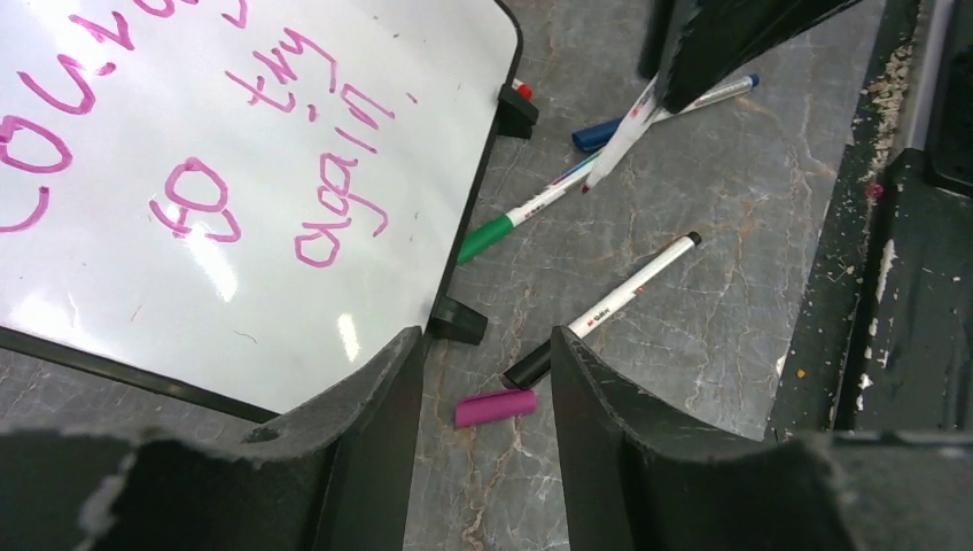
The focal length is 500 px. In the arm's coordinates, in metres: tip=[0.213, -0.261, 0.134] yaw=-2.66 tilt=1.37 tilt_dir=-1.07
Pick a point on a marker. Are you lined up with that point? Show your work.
Marker: at (531, 367)
Going straight down, the gripper lands at: (509, 425)
Error right in the picture ≈ 0.013 m
Error up in the picture ≈ 0.027 m
Picture right, in the arm's axes = (cos(yaw), sin(yaw)) = (cos(-2.66), sin(-2.66)) = (-0.886, -0.463)
Picture up, in the arm's axes = (-sin(yaw), cos(yaw)) = (0.463, -0.886)
Move = error right * picture right + error up * picture up = 0.013 * (-0.886, -0.463) + 0.027 * (0.463, -0.886) = (0.001, -0.030) m
Goal = tip + move = (0.213, -0.261) + (0.001, -0.030) = (0.214, -0.291) m
Length of the move = sqrt(0.001^2 + (-0.030)^2) = 0.030 m
Lined up (within 0.02 m)? 0.030 >= 0.02, so no
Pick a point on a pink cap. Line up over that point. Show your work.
Pink cap: at (484, 408)
Going straight down, the gripper lands at: (509, 425)
Error right in the picture ≈ -0.012 m
Error up in the picture ≈ 0.006 m
Picture right, in the arm's axes = (cos(yaw), sin(yaw)) = (cos(-2.66), sin(-2.66)) = (-0.886, -0.463)
Picture up, in the arm's axes = (-sin(yaw), cos(yaw)) = (0.463, -0.886)
Move = error right * picture right + error up * picture up = -0.012 * (-0.886, -0.463) + 0.006 * (0.463, -0.886) = (0.013, 0.000) m
Goal = tip + move = (0.213, -0.261) + (0.013, 0.000) = (0.226, -0.261) m
Length of the move = sqrt(0.013^2 + 0.000^2) = 0.013 m
Lined up before moving (within 0.02 m)? 0.013 < 0.02, so yes
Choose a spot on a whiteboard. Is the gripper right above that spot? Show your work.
Whiteboard: at (244, 137)
Going straight down, the gripper lands at: (509, 425)
Error right in the picture ≈ -0.103 m
Error up in the picture ≈ 0.096 m
Picture right, in the arm's axes = (cos(yaw), sin(yaw)) = (cos(-2.66), sin(-2.66)) = (-0.886, -0.463)
Picture up, in the arm's axes = (-sin(yaw), cos(yaw)) = (0.463, -0.886)
Move = error right * picture right + error up * picture up = -0.103 * (-0.886, -0.463) + 0.096 * (0.463, -0.886) = (0.136, -0.037) m
Goal = tip + move = (0.213, -0.261) + (0.136, -0.037) = (0.349, -0.298) m
Length of the move = sqrt(0.136^2 + (-0.037)^2) = 0.141 m
Lined up (within 0.02 m)? 0.141 >= 0.02, so no
